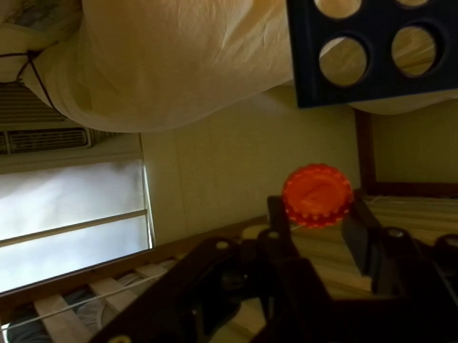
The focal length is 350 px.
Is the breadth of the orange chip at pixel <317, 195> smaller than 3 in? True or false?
True.
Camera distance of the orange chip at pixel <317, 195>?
Approximately 6.3 in.
